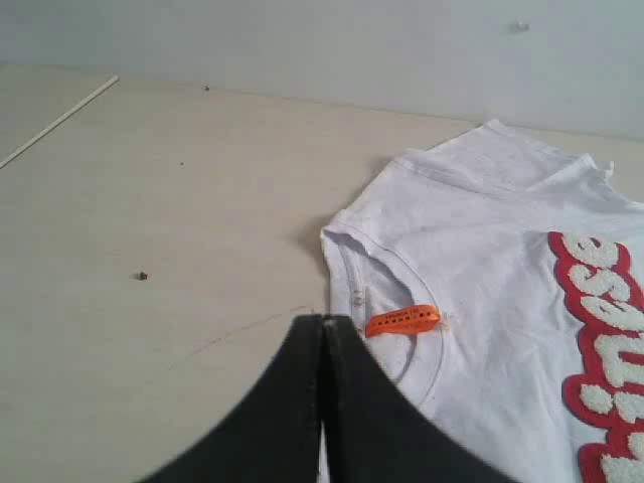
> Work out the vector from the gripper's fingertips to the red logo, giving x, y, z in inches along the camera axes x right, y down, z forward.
7.6, 2.4, 8.8
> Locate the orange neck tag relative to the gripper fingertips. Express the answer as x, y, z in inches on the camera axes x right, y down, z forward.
2.2, 1.5, 8.6
